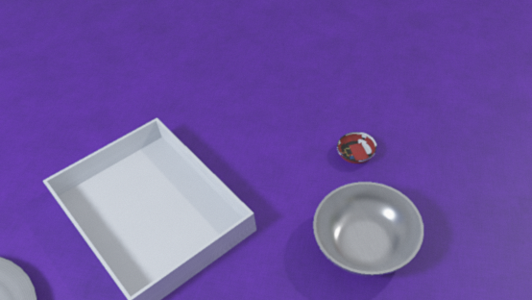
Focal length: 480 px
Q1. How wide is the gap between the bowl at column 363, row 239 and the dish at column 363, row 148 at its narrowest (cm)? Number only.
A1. 5.8

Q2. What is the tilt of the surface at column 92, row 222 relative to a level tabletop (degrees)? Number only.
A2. 0

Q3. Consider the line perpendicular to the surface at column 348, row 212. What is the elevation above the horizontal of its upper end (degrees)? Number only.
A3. 52

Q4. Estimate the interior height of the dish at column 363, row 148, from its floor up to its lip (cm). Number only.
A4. 1.4

